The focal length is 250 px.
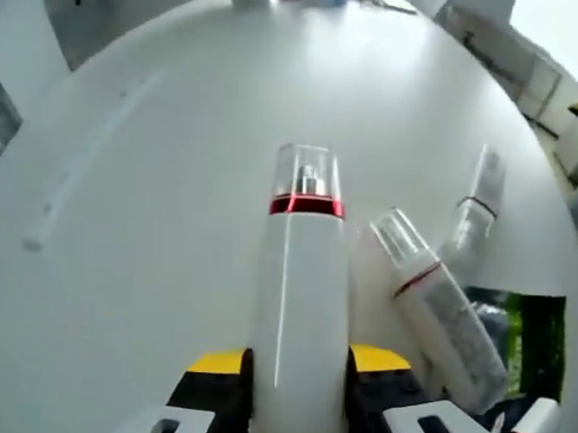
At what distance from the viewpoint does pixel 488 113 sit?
0.24m

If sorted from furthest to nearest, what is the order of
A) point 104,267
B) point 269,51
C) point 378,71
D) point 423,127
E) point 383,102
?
point 269,51 > point 378,71 > point 383,102 > point 423,127 > point 104,267

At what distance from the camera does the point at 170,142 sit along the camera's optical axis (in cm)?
20.8

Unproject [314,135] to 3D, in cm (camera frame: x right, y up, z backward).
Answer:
(2.1, 6.8, -20.2)

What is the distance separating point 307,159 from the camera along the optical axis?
0.447ft

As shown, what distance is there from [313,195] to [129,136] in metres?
0.22

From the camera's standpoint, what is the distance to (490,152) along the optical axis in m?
0.15

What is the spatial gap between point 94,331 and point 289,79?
11.85 inches

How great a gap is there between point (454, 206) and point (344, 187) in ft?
0.29

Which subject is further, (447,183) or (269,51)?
(269,51)

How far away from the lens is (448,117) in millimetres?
226

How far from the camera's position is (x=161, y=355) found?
116 millimetres

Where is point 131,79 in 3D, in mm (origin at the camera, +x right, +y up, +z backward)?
(-262, 240, -317)

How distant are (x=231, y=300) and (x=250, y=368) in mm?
51

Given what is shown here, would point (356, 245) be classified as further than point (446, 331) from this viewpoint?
Yes

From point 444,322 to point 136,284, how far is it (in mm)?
179

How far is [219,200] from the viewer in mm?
170

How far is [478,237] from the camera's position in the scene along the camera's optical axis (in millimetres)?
125

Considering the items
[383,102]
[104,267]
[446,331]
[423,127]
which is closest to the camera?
[446,331]

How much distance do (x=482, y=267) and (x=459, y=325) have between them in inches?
2.89

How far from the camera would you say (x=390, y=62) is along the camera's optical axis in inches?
11.65

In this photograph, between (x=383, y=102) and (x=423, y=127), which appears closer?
(x=423, y=127)

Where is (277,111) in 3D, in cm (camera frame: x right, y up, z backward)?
(-1.0, 9.9, -22.2)
